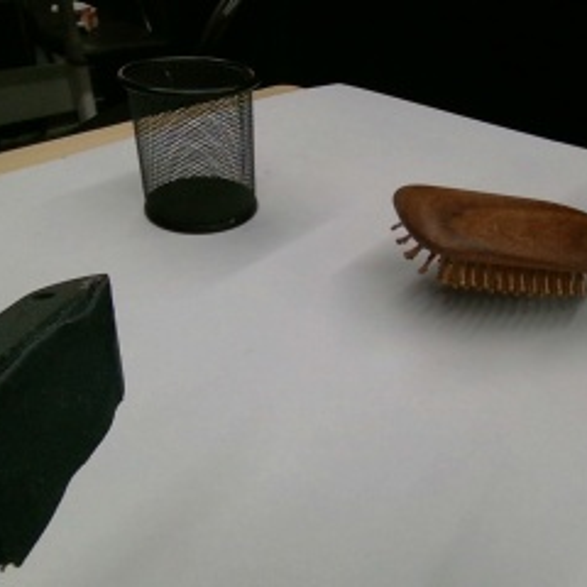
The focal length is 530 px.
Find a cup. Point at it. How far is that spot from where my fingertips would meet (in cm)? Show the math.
Where the fingertips would meet: at (390, 328), depth ≈ 11.4 cm
Cup: at (187, 91), depth ≈ 31.3 cm
Forward = object depth - fingertip depth = 31.3 - 11.4 = 19.9 cm
Right of the fingertips ≈ -10.3 cm
Down from the fingertips ≈ -12.7 cm
Distance = sqrt(forward^2 + right^2 + down^2) = sqrt(19.9^2 + (-10.3)^2 + (-12.7)^2) = 25.8 cm
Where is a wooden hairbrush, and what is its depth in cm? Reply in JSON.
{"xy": [512, 245], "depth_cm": 29.0}
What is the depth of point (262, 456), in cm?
22.6
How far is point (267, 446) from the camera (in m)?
0.23
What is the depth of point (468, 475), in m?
0.23
